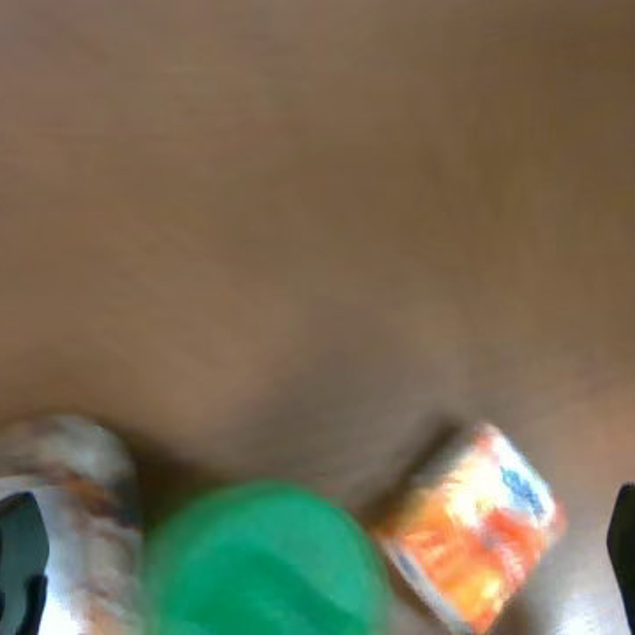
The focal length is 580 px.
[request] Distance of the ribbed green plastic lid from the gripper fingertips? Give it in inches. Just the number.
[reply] 2.4
